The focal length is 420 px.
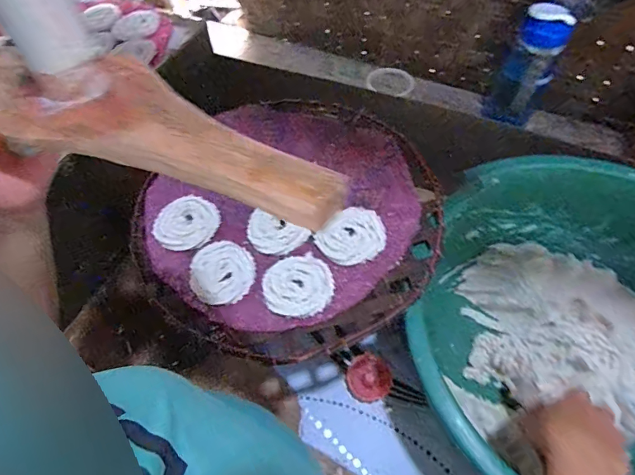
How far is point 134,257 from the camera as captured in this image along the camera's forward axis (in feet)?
1.62

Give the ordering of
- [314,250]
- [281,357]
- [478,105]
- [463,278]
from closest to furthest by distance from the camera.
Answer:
[281,357]
[314,250]
[463,278]
[478,105]

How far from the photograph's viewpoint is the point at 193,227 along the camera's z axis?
516 mm

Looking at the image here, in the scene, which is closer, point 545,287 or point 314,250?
point 314,250

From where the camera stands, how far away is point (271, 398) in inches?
23.63

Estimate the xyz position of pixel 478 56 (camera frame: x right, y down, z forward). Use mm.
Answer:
(281, -320, 752)

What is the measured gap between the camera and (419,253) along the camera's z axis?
497 millimetres

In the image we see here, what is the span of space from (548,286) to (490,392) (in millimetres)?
174

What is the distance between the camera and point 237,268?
0.49 metres

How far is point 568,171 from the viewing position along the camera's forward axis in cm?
59.6

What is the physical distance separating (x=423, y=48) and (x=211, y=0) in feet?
1.95

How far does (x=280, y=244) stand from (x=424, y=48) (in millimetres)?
524

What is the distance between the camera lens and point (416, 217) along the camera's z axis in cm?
52.6

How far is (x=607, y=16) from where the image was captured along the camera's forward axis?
2.024ft

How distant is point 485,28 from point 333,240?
48.4 cm

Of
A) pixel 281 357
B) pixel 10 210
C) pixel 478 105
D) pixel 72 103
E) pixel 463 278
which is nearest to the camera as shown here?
pixel 72 103

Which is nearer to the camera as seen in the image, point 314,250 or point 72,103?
point 72,103

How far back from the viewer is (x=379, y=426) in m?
0.60

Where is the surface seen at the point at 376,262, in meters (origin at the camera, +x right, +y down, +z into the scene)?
(0.066, 0.028, 0.490)

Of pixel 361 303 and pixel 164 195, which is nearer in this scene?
pixel 361 303

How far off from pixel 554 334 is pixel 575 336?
2.5cm

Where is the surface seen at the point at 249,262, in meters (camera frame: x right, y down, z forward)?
(-0.081, 0.029, 0.492)

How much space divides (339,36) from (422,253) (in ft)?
1.88
